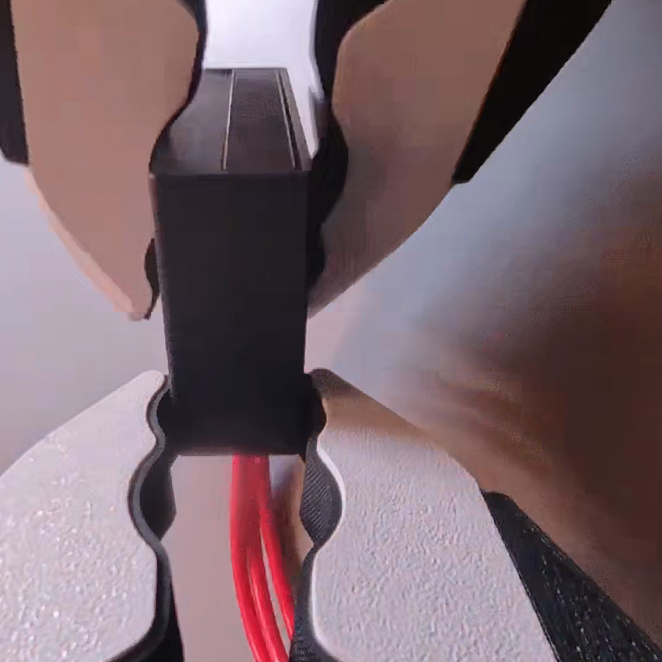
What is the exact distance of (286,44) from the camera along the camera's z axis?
8.61 inches

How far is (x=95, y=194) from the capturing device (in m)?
0.117

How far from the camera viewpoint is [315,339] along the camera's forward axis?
22.1cm

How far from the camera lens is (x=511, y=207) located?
185 mm
